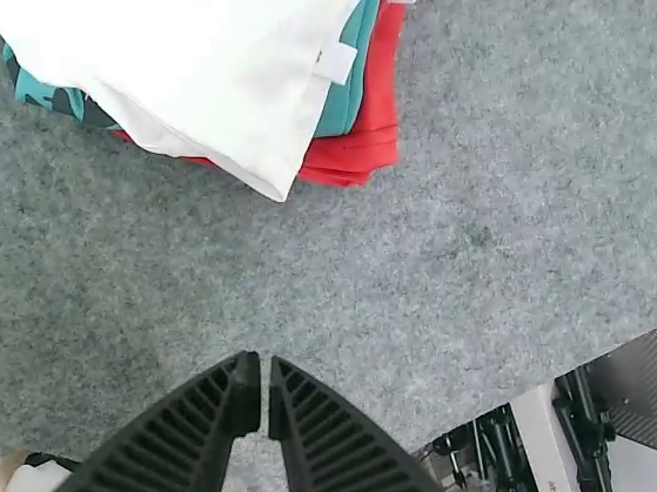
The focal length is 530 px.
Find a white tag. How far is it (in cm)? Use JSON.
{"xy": [334, 65], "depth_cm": 19.9}
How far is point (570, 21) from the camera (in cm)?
30.1
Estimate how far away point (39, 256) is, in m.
0.246
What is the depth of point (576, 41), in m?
0.303
